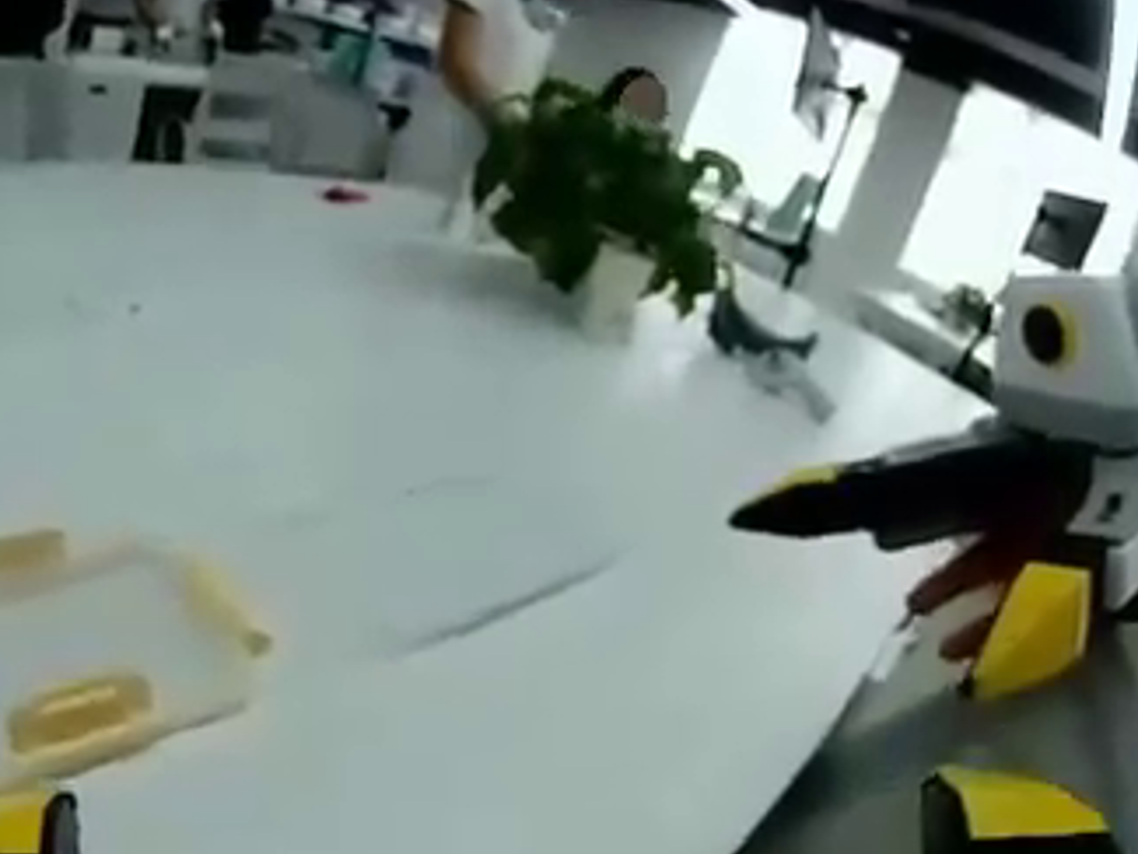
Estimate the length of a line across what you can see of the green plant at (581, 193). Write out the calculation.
True size ≈ 31.9 cm
Edge pixels: (489, 150), (717, 258)
Size in pixels = √((717 − 489)² + (258 − 150)²) = 252 px
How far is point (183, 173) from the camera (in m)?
1.077
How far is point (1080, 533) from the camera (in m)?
0.183
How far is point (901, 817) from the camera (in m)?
0.301
